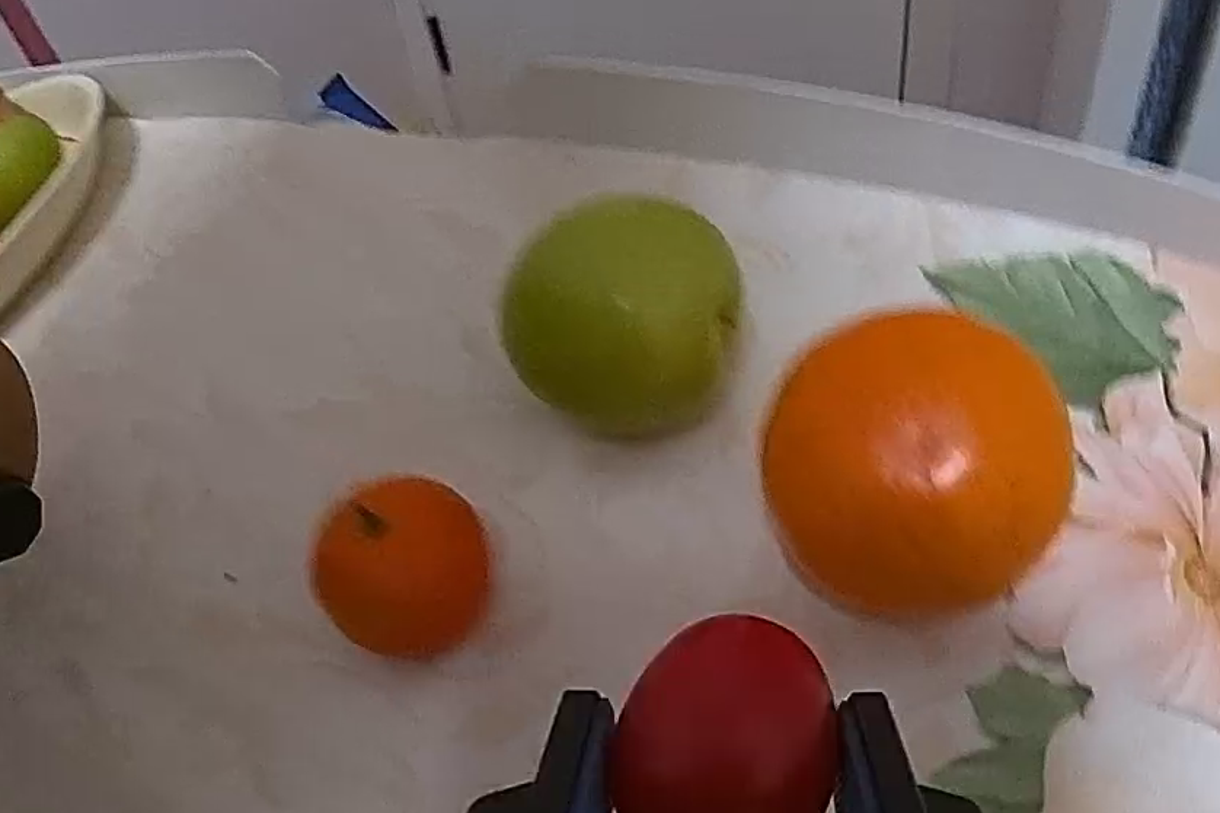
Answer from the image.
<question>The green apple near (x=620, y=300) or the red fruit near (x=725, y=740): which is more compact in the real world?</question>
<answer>The red fruit</answer>
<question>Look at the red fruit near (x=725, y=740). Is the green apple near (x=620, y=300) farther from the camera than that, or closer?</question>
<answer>Farther</answer>
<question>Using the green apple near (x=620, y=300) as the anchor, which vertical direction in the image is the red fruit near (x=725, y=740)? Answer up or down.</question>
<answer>Down</answer>
